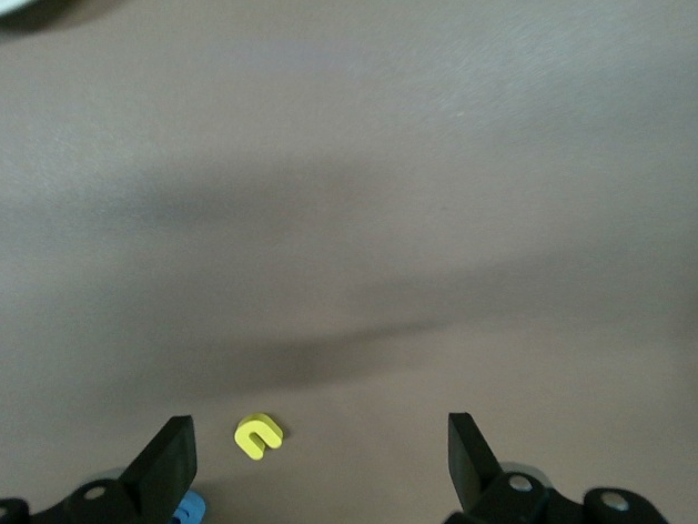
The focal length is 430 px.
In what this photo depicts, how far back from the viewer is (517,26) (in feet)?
0.655

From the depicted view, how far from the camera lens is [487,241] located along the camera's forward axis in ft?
0.748

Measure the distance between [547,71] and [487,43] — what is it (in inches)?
1.27

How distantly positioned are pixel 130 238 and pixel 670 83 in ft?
0.930

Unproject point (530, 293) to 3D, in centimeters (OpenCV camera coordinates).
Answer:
(10.1, 1.8, 23.6)

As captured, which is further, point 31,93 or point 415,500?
point 415,500

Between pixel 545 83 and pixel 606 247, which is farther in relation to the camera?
pixel 606 247

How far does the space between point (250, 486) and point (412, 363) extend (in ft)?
0.437

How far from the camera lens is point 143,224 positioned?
0.742ft

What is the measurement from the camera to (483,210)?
0.223m

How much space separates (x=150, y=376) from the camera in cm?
25.1

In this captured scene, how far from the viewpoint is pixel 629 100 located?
20.8cm

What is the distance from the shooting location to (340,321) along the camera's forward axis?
241 millimetres

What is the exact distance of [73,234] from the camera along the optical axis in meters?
0.228

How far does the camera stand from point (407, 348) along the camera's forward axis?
0.804 feet

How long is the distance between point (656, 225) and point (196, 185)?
24.2cm

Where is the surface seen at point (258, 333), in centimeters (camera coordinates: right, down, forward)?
(-5.1, 4.1, 24.3)

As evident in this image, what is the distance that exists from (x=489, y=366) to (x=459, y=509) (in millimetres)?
105

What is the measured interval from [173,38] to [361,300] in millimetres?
159

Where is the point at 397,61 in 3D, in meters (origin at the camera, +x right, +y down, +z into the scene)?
(0.023, -0.096, 0.204)

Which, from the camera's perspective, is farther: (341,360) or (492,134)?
(341,360)

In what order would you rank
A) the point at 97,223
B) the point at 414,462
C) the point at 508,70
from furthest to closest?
the point at 414,462 > the point at 97,223 > the point at 508,70

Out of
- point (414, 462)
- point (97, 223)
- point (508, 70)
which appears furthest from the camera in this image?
point (414, 462)
